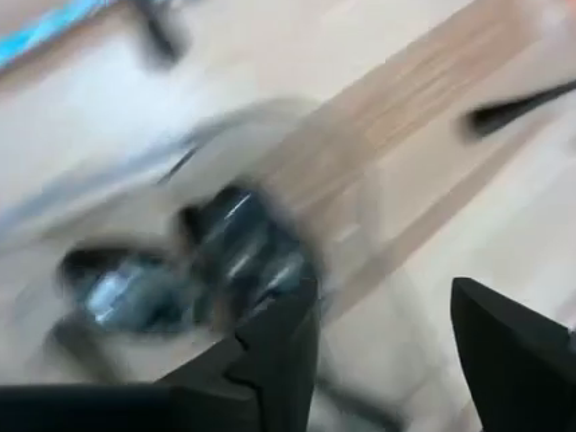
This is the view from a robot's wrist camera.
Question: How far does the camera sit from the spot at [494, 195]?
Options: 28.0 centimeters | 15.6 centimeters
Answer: 28.0 centimeters

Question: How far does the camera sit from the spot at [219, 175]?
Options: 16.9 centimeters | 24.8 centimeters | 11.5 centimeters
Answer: 24.8 centimeters

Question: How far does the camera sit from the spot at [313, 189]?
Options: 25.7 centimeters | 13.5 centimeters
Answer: 25.7 centimeters

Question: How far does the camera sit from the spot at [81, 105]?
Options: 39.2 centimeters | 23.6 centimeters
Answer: 23.6 centimeters

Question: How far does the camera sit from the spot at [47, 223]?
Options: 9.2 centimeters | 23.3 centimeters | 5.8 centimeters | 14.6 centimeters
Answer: 23.3 centimeters

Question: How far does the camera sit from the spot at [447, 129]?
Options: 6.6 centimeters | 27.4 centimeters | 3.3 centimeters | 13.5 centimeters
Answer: 27.4 centimeters

